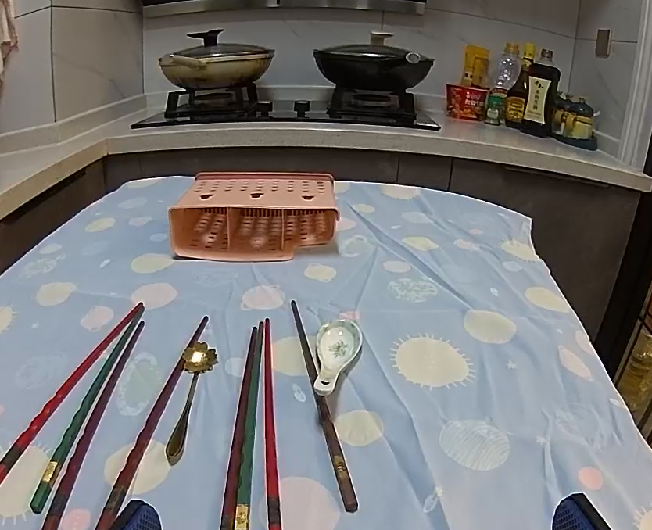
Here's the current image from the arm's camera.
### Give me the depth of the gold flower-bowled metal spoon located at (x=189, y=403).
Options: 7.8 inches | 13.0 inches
13.0 inches

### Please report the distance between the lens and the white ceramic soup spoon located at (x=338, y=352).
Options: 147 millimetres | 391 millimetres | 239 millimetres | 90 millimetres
391 millimetres

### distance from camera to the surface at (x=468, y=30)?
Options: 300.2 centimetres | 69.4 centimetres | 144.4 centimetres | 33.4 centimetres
144.4 centimetres

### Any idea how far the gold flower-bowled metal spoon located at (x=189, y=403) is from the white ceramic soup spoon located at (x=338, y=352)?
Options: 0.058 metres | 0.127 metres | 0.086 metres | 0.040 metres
0.127 metres

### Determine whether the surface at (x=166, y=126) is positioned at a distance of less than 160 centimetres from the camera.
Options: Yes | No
Yes

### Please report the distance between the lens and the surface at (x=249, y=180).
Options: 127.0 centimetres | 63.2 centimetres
63.2 centimetres

